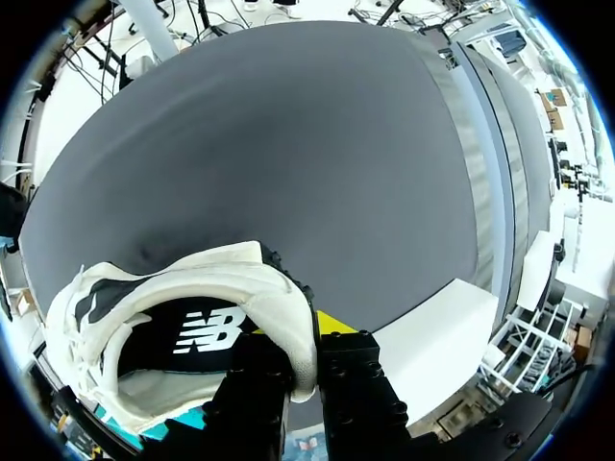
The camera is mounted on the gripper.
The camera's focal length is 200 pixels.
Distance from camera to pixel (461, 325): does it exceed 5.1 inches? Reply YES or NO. YES
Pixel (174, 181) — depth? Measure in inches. about 10.3 inches
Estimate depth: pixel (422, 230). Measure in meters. about 0.357 meters
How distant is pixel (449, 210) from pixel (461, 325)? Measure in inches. about 9.6 inches
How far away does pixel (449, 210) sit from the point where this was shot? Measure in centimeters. about 36.7 centimeters
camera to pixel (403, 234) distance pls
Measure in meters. about 0.349 meters
